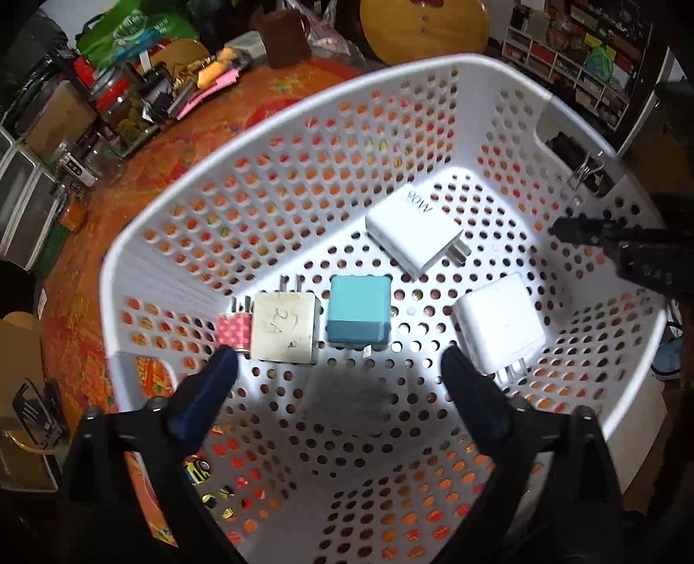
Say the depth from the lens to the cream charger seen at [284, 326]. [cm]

18.0 cm

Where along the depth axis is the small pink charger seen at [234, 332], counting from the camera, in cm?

18.2 cm

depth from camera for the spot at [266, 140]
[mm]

131 mm

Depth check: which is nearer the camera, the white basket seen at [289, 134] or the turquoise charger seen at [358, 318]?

the white basket

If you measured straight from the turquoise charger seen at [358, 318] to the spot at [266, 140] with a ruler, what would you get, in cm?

12.2 cm

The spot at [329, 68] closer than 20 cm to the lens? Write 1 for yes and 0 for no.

0

